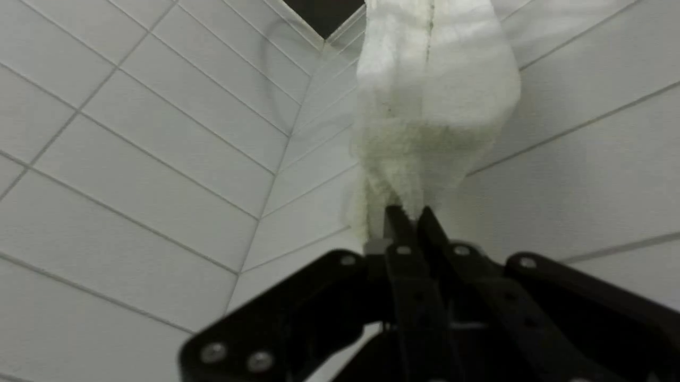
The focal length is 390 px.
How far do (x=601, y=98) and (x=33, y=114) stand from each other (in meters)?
0.441

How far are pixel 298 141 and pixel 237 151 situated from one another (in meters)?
0.081

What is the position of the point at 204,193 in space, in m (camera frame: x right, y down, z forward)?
(-0.154, 0.003, 0.441)

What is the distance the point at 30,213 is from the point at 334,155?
27.1 cm

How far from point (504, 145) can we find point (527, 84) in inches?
1.86

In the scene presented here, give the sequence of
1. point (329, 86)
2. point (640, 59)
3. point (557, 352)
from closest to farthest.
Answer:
point (557, 352), point (640, 59), point (329, 86)

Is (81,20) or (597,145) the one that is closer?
(597,145)

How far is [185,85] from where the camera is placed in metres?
0.477

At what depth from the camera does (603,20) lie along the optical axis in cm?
22.7

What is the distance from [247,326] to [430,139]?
0.368 ft

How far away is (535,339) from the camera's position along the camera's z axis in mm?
81

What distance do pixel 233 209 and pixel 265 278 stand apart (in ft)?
0.400

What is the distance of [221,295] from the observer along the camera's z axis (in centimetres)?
40.9

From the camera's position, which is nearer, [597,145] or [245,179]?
[597,145]

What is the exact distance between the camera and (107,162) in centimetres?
38.2

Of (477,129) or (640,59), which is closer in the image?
(477,129)

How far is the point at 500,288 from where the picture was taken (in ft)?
0.327

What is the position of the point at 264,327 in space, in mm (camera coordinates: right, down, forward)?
(-17, 31, 90)

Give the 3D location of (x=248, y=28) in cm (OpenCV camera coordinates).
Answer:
(-14.0, -24.8, 59.4)

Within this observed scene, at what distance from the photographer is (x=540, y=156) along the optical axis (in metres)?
0.207

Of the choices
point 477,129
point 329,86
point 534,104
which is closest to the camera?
point 477,129

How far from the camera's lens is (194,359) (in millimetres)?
79

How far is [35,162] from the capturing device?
1.122 ft
